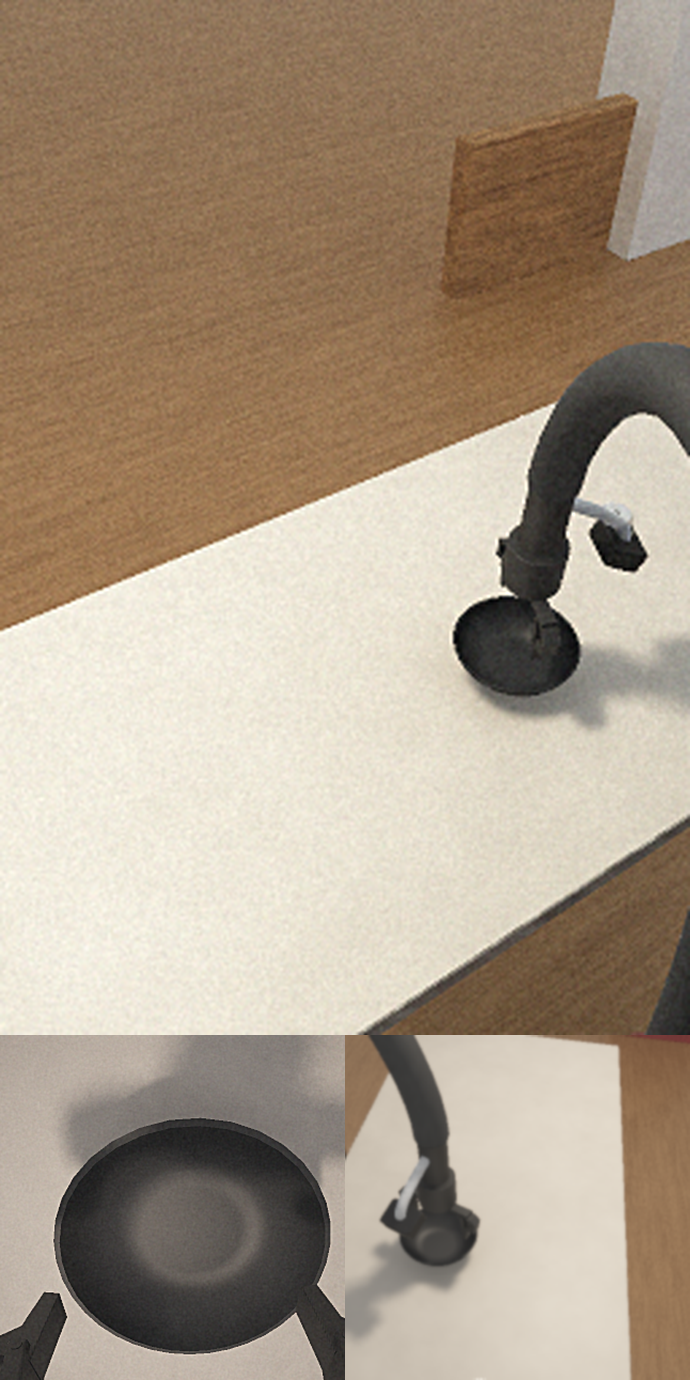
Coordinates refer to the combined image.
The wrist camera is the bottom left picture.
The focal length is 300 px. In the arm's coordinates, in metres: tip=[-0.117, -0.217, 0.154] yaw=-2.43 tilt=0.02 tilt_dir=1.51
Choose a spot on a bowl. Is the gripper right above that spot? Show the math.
Bowl: pixel (191, 1236)
Spot straight below the gripper: (180, 1229)
Offset right in the image ≈ 0.005 m
Offset up in the image ≈ -0.005 m
Image right, in the arm's axes = (cos(yaw), sin(yaw)) = (cos(-2.43), sin(-2.43)) = (-0.757, -0.653)
Image up, in the arm's axes = (-sin(yaw), cos(yaw)) = (0.653, -0.757)
Move = offset right × image right + offset up × image up = 0.005 × (-0.757, -0.653) + (-0.005) × (0.653, -0.757) = (-0.007, 0.001) m
Target = tip + move = (-0.117, -0.217) + (-0.007, 0.001) = (-0.124, -0.216) m
Distance to move = √((-0.007)² + 0.001²) = 0.007 m
Lined up (within 0.02 m)? 0.007 < 0.02, so yes
